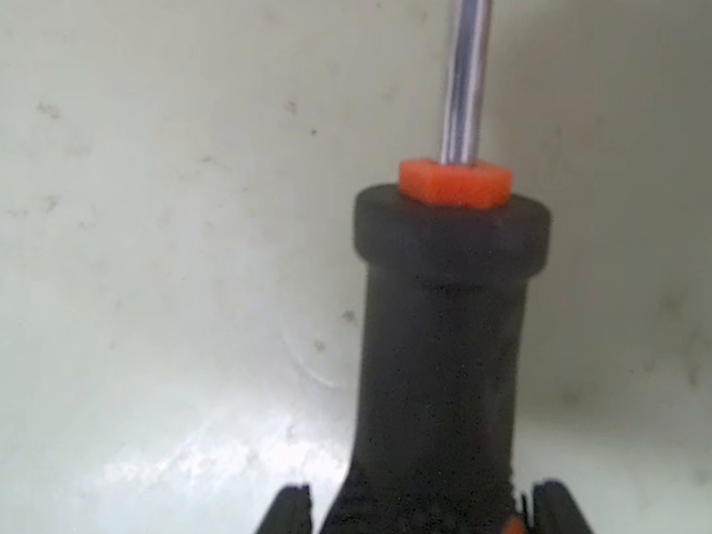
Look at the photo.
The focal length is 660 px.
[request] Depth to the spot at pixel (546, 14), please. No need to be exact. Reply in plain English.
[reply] About 10 cm from the camera.
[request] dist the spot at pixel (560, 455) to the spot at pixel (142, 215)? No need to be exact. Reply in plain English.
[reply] That's roughly 9 cm.
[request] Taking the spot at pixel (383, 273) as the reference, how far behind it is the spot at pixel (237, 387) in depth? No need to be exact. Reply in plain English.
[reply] It's 5 cm farther away.
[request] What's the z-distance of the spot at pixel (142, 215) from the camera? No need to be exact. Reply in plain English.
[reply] The spot at pixel (142, 215) sits about 12 cm away.
